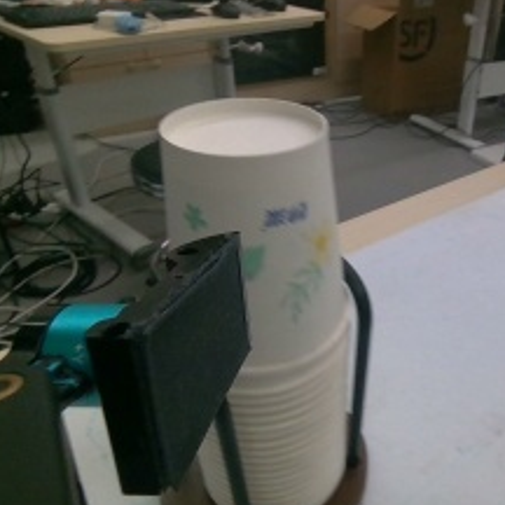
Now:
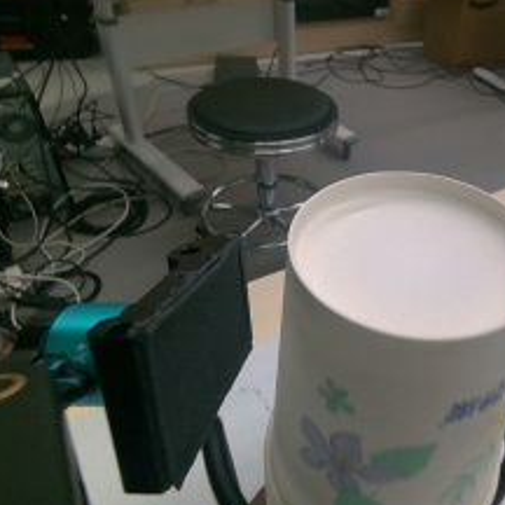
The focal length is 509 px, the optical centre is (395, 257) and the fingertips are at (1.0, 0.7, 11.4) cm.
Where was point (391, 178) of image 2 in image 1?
[241, 107]
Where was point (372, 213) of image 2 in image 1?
[227, 127]
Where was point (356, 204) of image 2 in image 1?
[217, 122]
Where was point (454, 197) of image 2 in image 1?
[286, 116]
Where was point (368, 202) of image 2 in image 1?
[220, 118]
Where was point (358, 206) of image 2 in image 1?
[218, 124]
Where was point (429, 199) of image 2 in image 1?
[262, 115]
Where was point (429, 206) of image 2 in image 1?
[261, 118]
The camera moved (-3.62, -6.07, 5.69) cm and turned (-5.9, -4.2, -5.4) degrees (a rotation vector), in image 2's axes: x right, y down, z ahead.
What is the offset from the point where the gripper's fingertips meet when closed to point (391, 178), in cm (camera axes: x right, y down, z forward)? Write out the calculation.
Same point in image 1: (241, 107)
Lens distortion: small
Without the rotation = (241, 107) rotated by (5.9, 4.2, 5.4) degrees = (293, 39)
Parallax in y = 39 − 178 = -139 px
Pixels from centre = 39 − 257 = -218 px
Depth = (focal length × move down − pixels from centre × move ahead) / parallax = (509 × (-6.07) − (-218) × 5.69) / (-139) = (-3089.63 − (-1240.42)) / (-139) = -1849.21 / (-139) = 13.3 cm
Right of the camera = (x − centre x) × depth / focal length = (391 − 395) × 13.3 / 509 = -0.1 cm
Down from the camera = (y − centre y) × depth / focal length = (178 − 257) × 13.3 / 509 = -2.1 cm
Offset = (right, down, depth) − fingertips = (-0.1, -2.1, 13.3) − (1.0, 0.7, 11.4) = (-1.1, -2.8, 1.9) cm
Between the fingers? no
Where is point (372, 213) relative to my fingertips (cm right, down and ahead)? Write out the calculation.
Same point in image 1: (227, 127)
Lens distortion: small
Without the rotation = (227, 127) rotated by (5.9, 4.2, 5.4) degrees = (278, 59)
Parallax in y = 59 − 213 = -154 px
Pixels from centre = 59 − 257 = -198 px
Depth = (focal length × move down − pixels from centre × move ahead) / parallax = (509 × (-6.07) − (-198) × 5.69) / (-154) = (-3089.63 − (-1126.62)) / (-154) = -1963.01 / (-154) = 12.7 cm
Right of the camera = (x − centre x) × depth / focal length = (372 − 395) × 12.7 / 509 = -0.6 cm
Down from the camera = (y − centre y) × depth / focal length = (213 − 257) × 12.7 / 509 = -1.1 cm
Offset = (right, down, depth) − fingertips = (-0.6, -1.1, 12.7) − (1.0, 0.7, 11.4) = (-1.6, -1.8, 1.3) cm
Between the fingers? no
